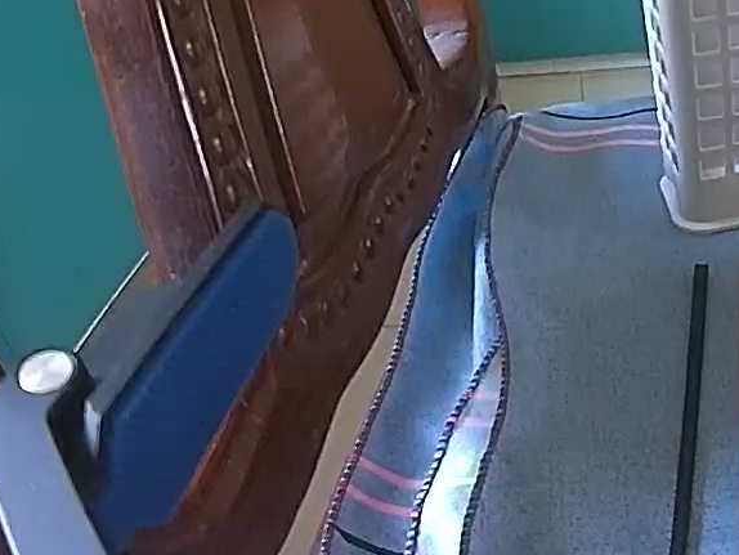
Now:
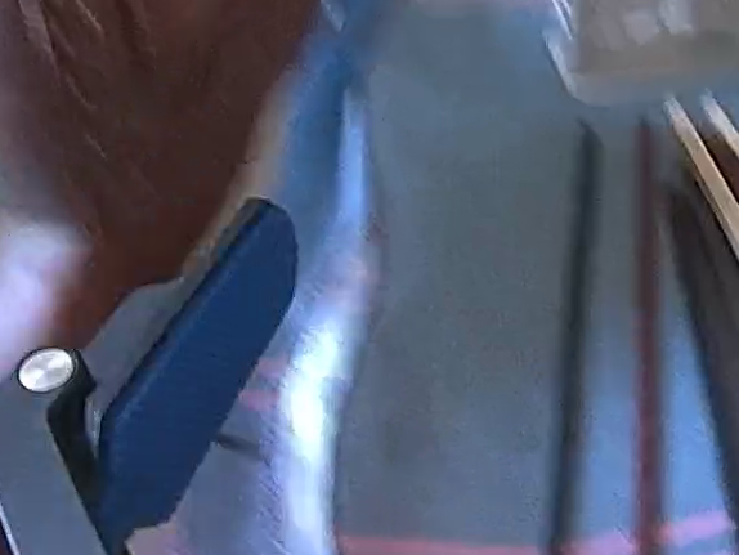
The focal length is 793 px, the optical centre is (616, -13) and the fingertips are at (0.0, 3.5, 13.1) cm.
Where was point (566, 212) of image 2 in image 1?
[679, 342]
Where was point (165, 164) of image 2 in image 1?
[320, 306]
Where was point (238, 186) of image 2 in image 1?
[388, 330]
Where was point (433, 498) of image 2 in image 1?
out of view
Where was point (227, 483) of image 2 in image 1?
out of view
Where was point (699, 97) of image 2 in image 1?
out of view
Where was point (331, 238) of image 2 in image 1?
[462, 369]
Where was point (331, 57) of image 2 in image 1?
[457, 204]
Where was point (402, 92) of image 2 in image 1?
[525, 238]
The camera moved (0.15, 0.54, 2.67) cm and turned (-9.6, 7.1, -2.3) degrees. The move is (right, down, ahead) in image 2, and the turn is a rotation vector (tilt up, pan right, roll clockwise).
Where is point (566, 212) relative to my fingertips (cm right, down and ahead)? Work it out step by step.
In image 1: (679, 342)
Lens distortion: too large to triangulate
Depth ≈ 30.5 cm
Right of the camera ≈ -2.0 cm
Down from the camera ≈ 9.0 cm
From the fingertips = (right, down, depth) - fingertips = (-2.0, 9.0, 30.5) - (0.0, 3.5, 13.1) = (-2.0, 5.5, 17.4) cm
Would the fingertips close on that exact spot? no
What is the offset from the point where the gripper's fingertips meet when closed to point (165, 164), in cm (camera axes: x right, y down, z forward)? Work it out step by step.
In image 1: (320, 306)
Lens distortion: too large to triangulate
Depth ≈ 18.6 cm
Right of the camera ≈ -12.2 cm
Down from the camera ≈ 4.8 cm
From the fingertips = (right, down, depth) - fingertips = (-12.2, 4.8, 18.6) - (0.0, 3.5, 13.1) = (-12.2, 1.3, 5.5) cm
Would the fingertips close on that exact spot? no
